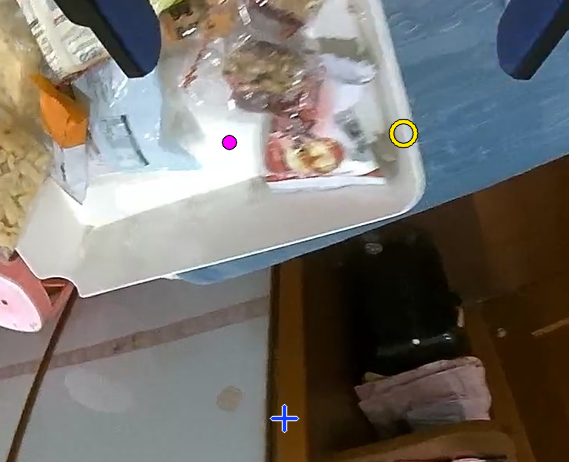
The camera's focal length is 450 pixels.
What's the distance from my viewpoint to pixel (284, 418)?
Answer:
~67.7 centimeters.
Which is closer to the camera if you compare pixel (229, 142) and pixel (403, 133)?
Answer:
Pixel (403, 133).
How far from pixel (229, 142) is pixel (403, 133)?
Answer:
~15.0 centimeters.
